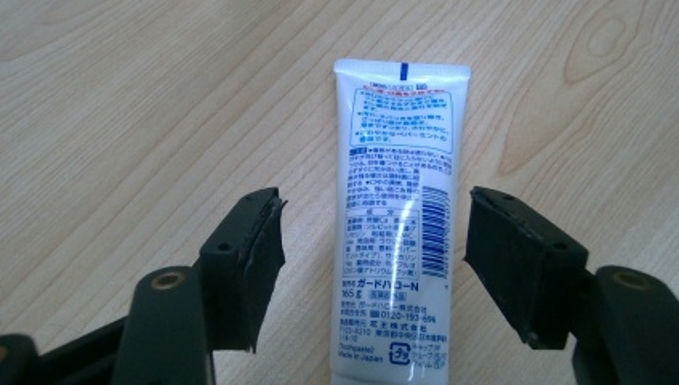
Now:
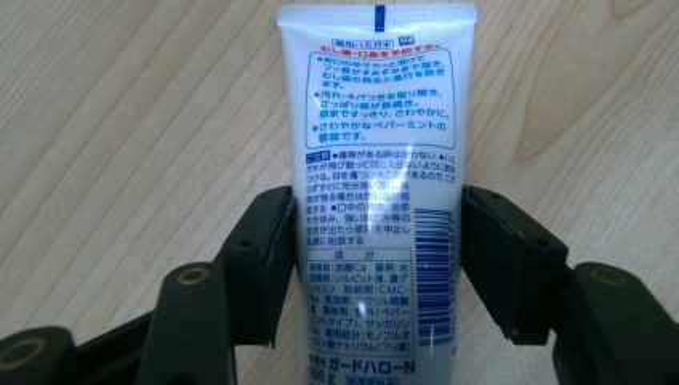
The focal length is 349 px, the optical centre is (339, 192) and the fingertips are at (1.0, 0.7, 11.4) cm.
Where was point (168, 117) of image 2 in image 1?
[249, 127]
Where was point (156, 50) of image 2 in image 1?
[245, 82]
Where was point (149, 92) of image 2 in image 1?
[237, 109]
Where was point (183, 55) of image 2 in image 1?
[264, 87]
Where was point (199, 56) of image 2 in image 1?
[275, 89]
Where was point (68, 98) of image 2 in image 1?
[179, 109]
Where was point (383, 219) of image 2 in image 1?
[400, 190]
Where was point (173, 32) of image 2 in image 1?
[259, 72]
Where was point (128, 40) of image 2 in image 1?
[228, 75]
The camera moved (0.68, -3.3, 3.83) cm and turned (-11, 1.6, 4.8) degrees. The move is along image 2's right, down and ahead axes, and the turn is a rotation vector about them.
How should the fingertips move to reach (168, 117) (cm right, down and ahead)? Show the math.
In image 1: (249, 127)
Lens distortion: small
Corrected for the turn = (249, 127) rotated by (11, -1.6, -4.8) degrees = (225, 62)
Parallax in x = 225 - 168 = 57 px
Pixels from centre = 225 - 339 = -114 px
Depth = (focal length * move right - pixels from centre * move ahead) / parallax = (349 * 0.68 - (-114) * 3.83) / 57 = (237.32 - (-436.62)) / 57 = 673.94 / 57 = 11.8 cm
Right of the camera = (x - centre x) * depth / focal length = (168 - 339) * 11.8 / 349 = -5.8 cm
Down from the camera = (y - centre y) * depth / focal length = (117 - 192) * 11.8 / 349 = -2.5 cm
Offset = (right, down, depth) - fingertips = (-5.8, -2.5, 11.8) - (1.0, 0.7, 11.4) = (-6.8, -3.2, 0.4) cm
Would the fingertips close on that exact spot? no
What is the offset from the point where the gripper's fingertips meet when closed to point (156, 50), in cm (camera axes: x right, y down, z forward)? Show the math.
In image 1: (245, 82)
Lens distortion: small
Corrected for the turn = (245, 82) rotated by (11, -1.6, -4.8) degrees = (213, 11)
Parallax in x = 213 - 156 = 57 px
Pixels from centre = 213 - 339 = -126 px
Depth = (focal length * move right - pixels from centre * move ahead) / parallax = (349 * 0.68 - (-126) * 3.83) / 57 = (237.32 - (-482.58)) / 57 = 719.9 / 57 = 12.6 cm
Right of the camera = (x - centre x) * depth / focal length = (156 - 339) * 12.6 / 349 = -6.6 cm
Down from the camera = (y - centre y) * depth / focal length = (50 - 192) * 12.6 / 349 = -5.1 cm
Offset = (right, down, depth) - fingertips = (-6.6, -5.1, 12.6) - (1.0, 0.7, 11.4) = (-7.6, -5.8, 1.2) cm
Would the fingertips close on that exact spot? no
